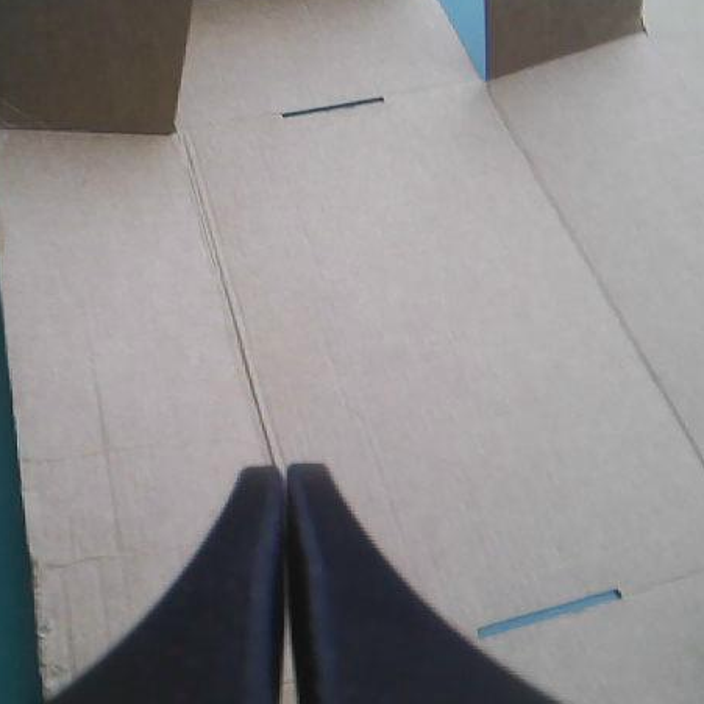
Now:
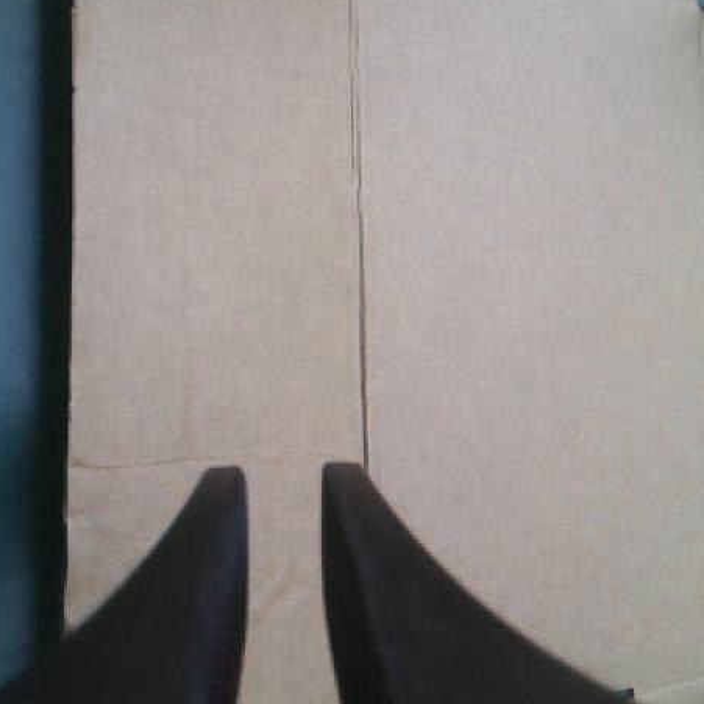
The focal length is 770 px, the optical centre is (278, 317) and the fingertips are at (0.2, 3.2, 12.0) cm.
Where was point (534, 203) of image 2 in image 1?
[369, 243]
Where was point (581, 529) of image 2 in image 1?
[497, 457]
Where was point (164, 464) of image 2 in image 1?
[89, 456]
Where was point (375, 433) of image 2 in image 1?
[271, 420]
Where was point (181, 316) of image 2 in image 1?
[87, 369]
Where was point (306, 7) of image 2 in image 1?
[156, 191]
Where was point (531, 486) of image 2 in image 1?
[429, 432]
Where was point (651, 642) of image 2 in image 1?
[624, 543]
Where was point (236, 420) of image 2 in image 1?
[142, 424]
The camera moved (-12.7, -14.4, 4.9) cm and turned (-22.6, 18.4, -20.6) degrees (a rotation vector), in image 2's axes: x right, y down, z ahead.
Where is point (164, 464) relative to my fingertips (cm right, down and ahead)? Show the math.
Match in image 1: (89, 456)
Lens distortion: small
Without the rotation = (89, 456) rotated by (22.6, -18.4, 20.6) degrees = (-200, 8)
Shift in y = 8 − 464 = -456 px
Pixels from centre = 8 − 317 = -309 px
Depth = (focal length × move down − pixels from centre × move ahead) ÷ shift = (770 × (-14.4) − (-309) × 4.9) ÷ (-456) = (-11088 − (-1514.1)) ÷ (-456) = -9573.9 ÷ (-456) = 21.0 cm
Right of the camera = (x − centre x) × depth ÷ focal length = (164 − 278) × 21.0 ÷ 770 = -3.1 cm
Down from the camera = (y − centre y) × depth ÷ focal length = (464 − 317) × 21.0 ÷ 770 = 4.0 cm
Offset = (right, down, depth) − fingertips = (-3.1, 4.0, 21.0) − (0.2, 3.2, 12.0) = (-3.3, 0.8, 9.0) cm
Between the fingers? no
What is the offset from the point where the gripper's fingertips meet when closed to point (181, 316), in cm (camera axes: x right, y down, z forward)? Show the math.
Match in image 1: (87, 369)
Lens distortion: small
Without the rotation = (87, 369) rotated by (22.6, -18.4, 20.6) degrees = (-181, -100)
Shift in y = -100 − 316 = -416 px
Pixels from centre = -100 − 317 = -417 px
Depth = (focal length × move down − pixels from centre × move ahead) ÷ shift = (770 × (-14.4) − (-417) × 4.9) ÷ (-416) = (-11088 − (-2043.3)) ÷ (-416) = -9044.7 ÷ (-416) = 21.7 cm
Right of the camera = (x − centre x) × depth ÷ focal length = (181 − 278) × 21.7 ÷ 770 = -2.7 cm
Down from the camera = (y − centre y) × depth ÷ focal length = (316 − 317) × 21.7 ÷ 770 = 0.0 cm
Offset = (right, down, depth) − fingertips = (-2.7, 0.0, 21.7) − (0.2, 3.2, 12.0) = (-2.9, -3.2, 9.7) cm
Between the fingers? no
